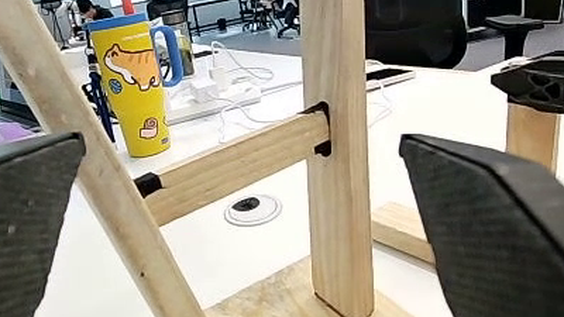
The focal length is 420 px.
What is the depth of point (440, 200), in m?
0.078
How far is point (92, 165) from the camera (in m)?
0.168
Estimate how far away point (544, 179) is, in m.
0.062
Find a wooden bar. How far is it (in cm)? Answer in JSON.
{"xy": [3, 7], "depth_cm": 14.9}
